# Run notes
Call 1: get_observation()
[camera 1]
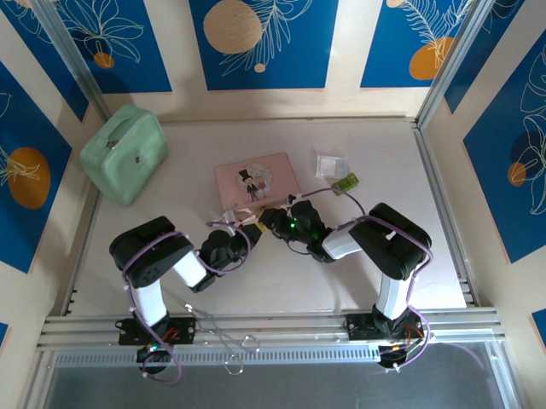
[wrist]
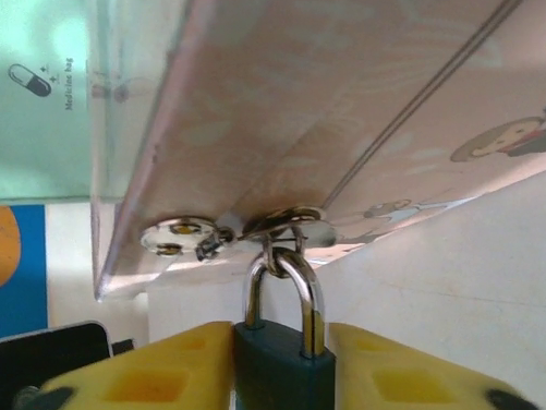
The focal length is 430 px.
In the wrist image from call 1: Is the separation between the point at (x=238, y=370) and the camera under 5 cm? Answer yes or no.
No
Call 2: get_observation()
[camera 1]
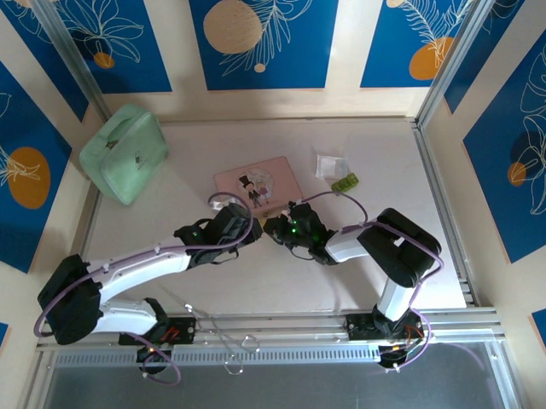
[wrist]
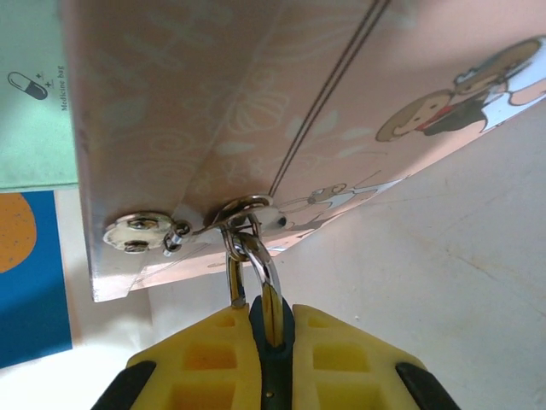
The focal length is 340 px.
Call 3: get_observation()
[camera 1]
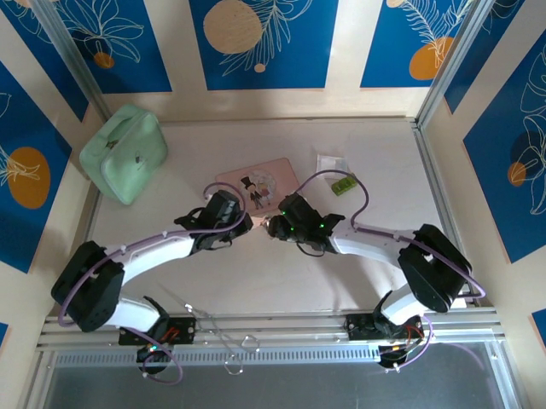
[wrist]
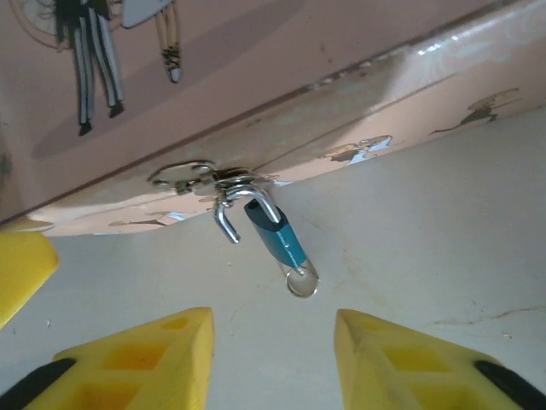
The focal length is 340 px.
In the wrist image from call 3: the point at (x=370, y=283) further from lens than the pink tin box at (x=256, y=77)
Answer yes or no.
Yes
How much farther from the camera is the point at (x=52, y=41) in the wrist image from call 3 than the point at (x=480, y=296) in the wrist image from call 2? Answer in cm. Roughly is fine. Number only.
3
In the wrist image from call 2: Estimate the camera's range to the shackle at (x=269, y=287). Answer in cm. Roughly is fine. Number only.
8
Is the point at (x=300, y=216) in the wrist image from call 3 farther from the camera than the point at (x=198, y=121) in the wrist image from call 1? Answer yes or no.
Yes
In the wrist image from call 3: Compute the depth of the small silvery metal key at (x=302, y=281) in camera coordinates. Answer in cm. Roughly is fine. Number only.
16
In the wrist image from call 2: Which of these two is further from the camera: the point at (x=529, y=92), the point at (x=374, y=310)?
point at (x=374, y=310)
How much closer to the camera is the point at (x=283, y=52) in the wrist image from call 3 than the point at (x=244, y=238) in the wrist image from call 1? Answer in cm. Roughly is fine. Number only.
2
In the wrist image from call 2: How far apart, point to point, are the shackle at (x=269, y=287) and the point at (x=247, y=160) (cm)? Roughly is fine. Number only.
3
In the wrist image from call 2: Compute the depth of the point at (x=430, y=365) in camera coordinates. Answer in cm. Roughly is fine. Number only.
10
